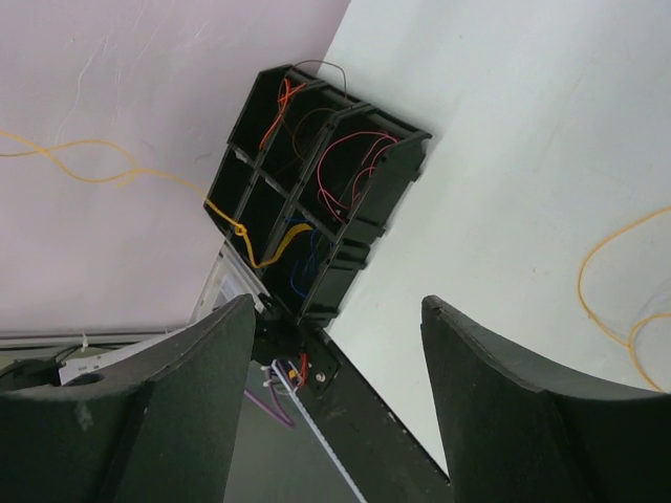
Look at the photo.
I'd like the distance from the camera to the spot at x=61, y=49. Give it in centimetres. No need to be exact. 55cm
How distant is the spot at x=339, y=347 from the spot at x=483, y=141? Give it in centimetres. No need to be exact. 35cm
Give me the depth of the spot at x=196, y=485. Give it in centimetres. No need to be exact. 9cm
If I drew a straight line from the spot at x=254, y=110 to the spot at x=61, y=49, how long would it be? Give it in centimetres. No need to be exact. 29cm
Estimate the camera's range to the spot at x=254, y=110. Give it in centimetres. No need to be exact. 74cm
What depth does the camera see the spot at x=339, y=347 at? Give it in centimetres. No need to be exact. 62cm
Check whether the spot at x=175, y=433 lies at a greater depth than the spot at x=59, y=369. No
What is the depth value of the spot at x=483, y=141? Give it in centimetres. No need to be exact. 50cm
